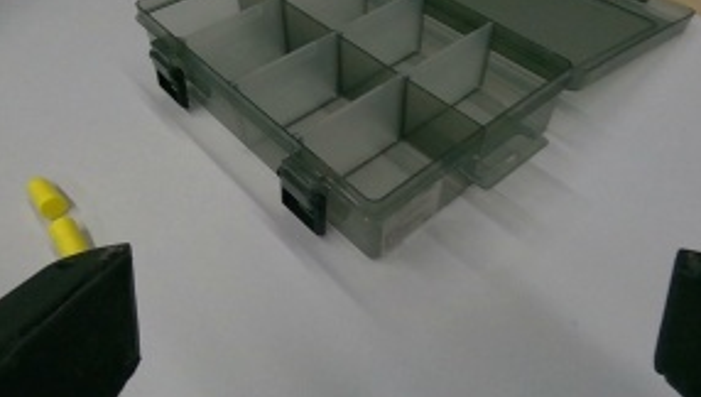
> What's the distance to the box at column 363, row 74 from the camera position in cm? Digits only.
27.5
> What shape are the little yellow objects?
They are short and roughly cylindrical.
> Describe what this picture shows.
An open, see-through grey plastic box with empty compartments sits on a pale surface near two small yellow pieces, with dark gripper fingers at the lower edges of the view.
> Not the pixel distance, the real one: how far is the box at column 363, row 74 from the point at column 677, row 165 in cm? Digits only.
16.2
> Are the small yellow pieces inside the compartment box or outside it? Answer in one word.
Outside
